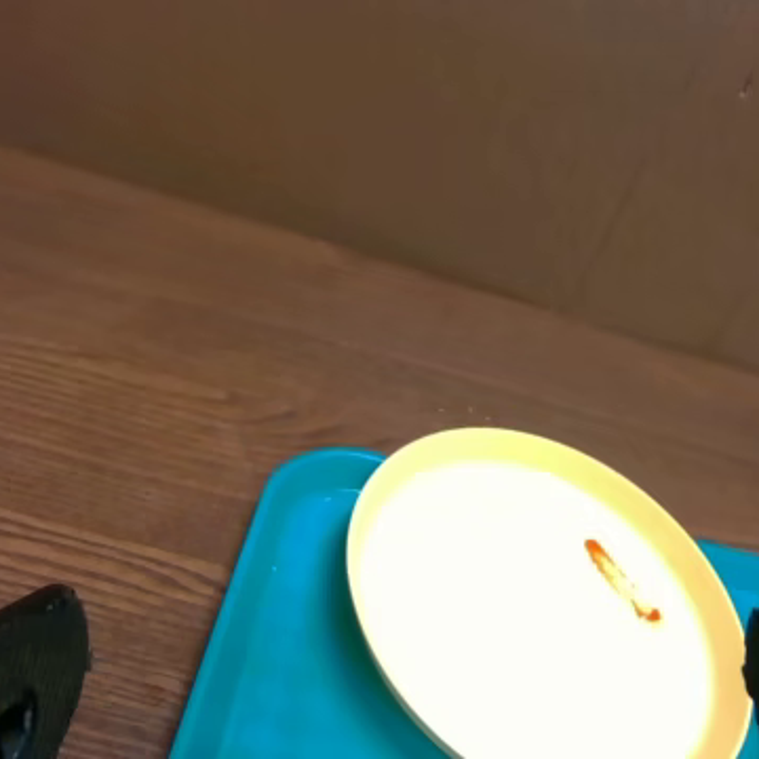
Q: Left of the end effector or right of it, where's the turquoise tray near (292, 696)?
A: left
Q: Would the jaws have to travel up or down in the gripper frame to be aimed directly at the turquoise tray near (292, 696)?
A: down
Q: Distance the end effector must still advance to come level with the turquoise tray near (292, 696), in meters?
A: 0.105 meters
